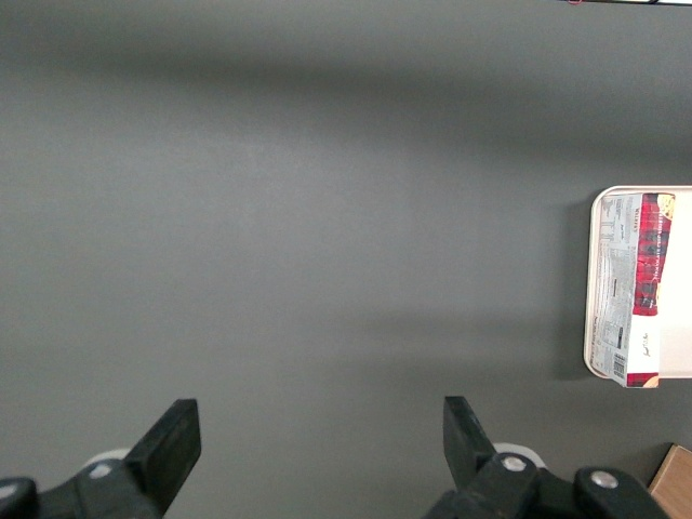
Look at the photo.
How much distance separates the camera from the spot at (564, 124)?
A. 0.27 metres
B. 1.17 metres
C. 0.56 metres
C. 0.56 metres
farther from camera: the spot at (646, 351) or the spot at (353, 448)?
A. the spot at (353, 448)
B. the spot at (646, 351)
A. the spot at (353, 448)
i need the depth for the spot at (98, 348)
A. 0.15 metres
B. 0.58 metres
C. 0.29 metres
B. 0.58 metres
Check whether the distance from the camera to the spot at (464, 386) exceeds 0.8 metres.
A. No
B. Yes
A. No
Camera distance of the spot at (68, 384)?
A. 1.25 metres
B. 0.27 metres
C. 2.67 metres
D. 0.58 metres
D. 0.58 metres
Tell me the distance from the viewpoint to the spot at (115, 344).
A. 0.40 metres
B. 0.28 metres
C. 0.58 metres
C. 0.58 metres
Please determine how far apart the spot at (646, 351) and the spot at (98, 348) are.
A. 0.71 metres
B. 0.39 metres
A. 0.71 metres
